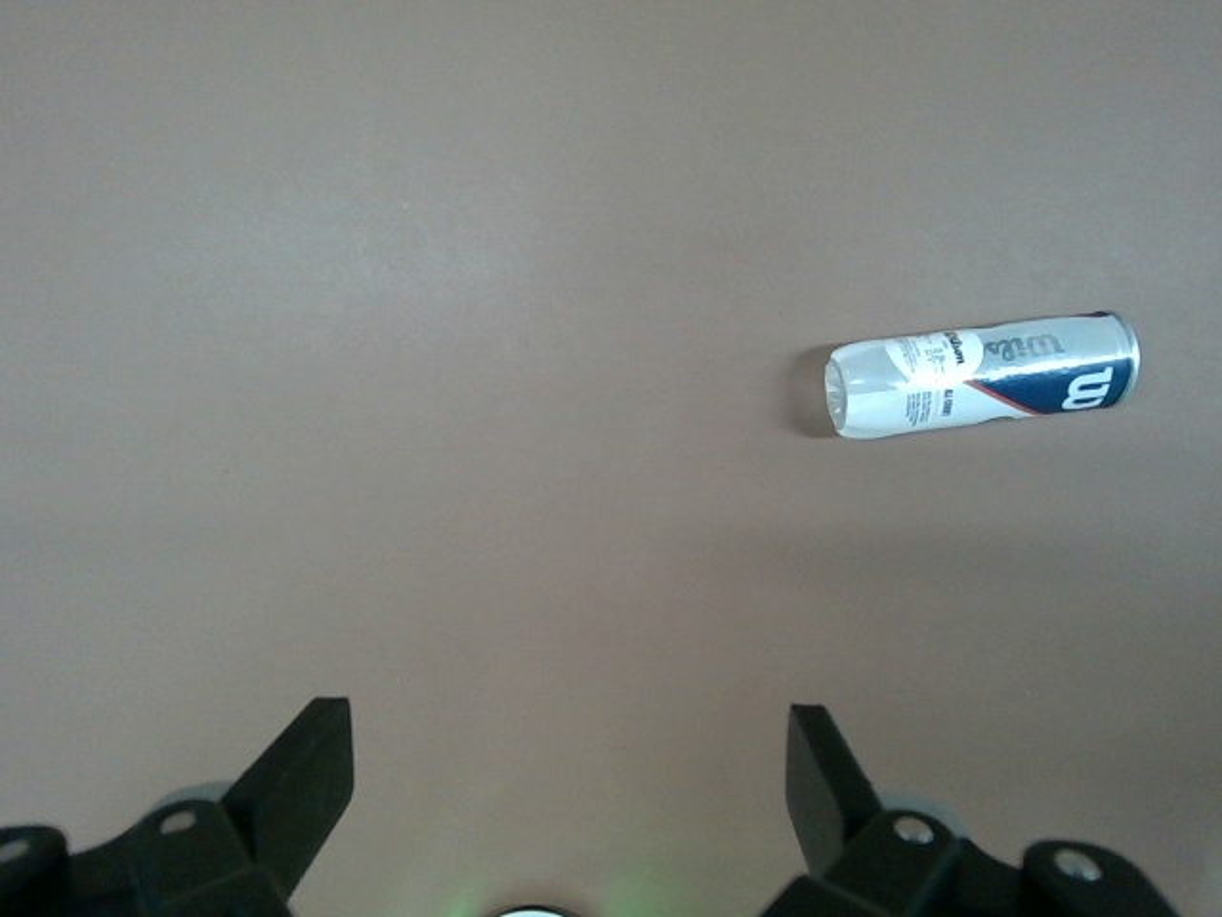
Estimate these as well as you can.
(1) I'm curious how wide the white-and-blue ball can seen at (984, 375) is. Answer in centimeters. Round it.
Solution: 7 cm
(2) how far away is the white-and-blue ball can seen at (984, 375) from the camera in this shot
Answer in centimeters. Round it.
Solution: 54 cm
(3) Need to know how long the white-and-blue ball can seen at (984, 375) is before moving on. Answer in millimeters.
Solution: 222 mm
